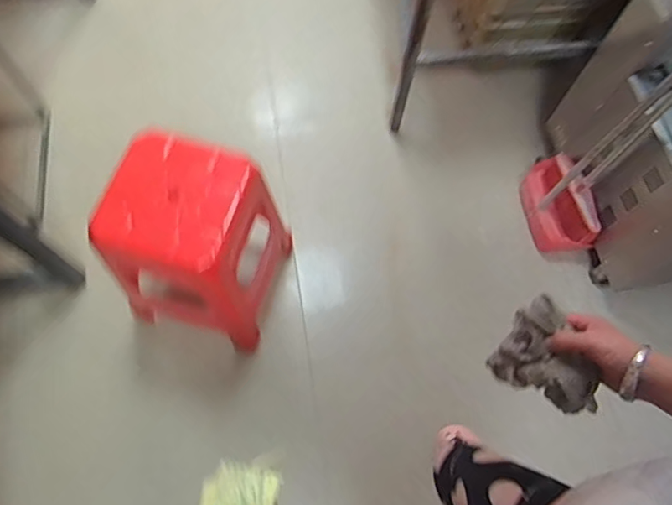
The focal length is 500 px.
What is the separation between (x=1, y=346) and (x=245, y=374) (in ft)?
2.391

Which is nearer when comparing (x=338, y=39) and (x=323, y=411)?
(x=323, y=411)

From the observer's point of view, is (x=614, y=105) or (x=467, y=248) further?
(x=467, y=248)

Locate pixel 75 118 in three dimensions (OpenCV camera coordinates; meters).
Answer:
(-0.850, -0.436, 1.635)

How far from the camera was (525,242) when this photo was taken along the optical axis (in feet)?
5.139

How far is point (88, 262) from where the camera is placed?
4.942 ft

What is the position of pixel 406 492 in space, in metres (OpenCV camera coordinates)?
(0.186, 0.630, 1.315)

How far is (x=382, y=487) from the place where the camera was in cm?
131.3

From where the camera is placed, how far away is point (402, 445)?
1.387 metres

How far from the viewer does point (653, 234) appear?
1.295 meters

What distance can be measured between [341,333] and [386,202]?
45.8cm

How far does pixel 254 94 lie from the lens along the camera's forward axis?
5.613ft

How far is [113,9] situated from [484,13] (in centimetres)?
131.8

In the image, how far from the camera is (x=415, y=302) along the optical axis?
5.214 feet

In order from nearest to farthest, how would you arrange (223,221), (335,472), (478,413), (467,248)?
(223,221) → (335,472) → (478,413) → (467,248)

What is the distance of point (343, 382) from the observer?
144.7cm

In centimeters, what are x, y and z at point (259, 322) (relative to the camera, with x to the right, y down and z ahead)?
(-21.5, 19.6, 140.3)

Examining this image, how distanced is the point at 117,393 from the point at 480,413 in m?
1.087

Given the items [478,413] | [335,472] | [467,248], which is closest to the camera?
[335,472]

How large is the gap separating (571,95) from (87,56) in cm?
164.2

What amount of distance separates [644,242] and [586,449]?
582mm

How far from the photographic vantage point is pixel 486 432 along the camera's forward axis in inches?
56.25

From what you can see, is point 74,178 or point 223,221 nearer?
point 223,221
